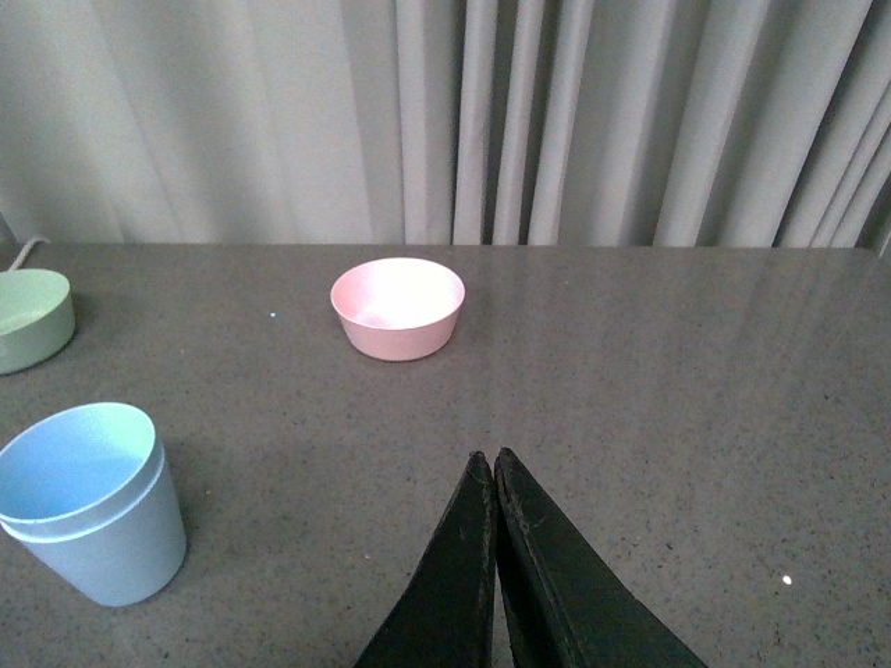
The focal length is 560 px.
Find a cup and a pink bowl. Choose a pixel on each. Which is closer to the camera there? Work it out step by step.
Cup: pixel (106, 507), depth ≈ 26.0 cm
Pink bowl: pixel (397, 305), depth ≈ 55.5 cm
Comparison: 26.0 < 55.5
Closer: cup
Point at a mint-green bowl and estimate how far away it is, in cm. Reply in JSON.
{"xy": [35, 295], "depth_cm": 53.8}
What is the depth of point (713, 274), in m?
0.629
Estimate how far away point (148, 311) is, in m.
0.557
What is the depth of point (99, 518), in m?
0.260
